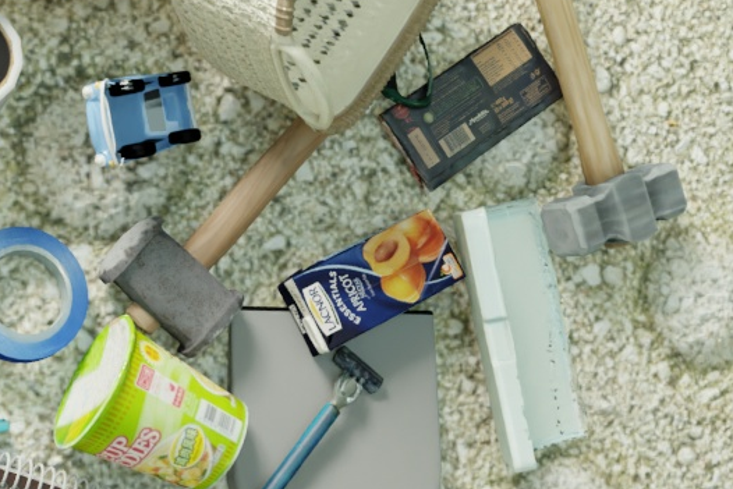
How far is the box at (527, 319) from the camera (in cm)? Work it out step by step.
Opposite edges: (488, 208), (536, 466)
Real size ≈ 20.3 cm
Apparent size = √((536 - 488)² + (466 - 208)²) = 262 px
Focal length ≈ 1280 px
Depth = focal length × real size / apparent size = 1280 × 20.3 / 262 = 99.2 cm
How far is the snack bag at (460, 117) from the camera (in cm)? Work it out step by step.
Opposite edges: (403, 156), (545, 58)
Real size ≈ 13.8 cm
Apparent size = √((545 - 403)² + (156 - 58)²) = 173 px
Depth = focal length × real size / apparent size = 1280 × 13.8 / 173 = 102.1 cm
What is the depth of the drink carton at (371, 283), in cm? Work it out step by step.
Opposite edges: (298, 320), (447, 239)
Real size ≈ 12.7 cm
Apparent size = √((447 - 298)² + (320 - 239)²) = 170 px
Depth = focal length × real size / apparent size = 1280 × 12.7 / 170 = 95.6 cm
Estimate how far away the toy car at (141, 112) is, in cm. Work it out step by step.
Opposite edges: (87, 124), (191, 107)
Real size ≈ 7.3 cm
Apparent size = √((191 - 87)² + (124 - 107)²) = 105 px
Depth = focal length × real size / apparent size = 1280 × 7.3 / 105 = 89.0 cm
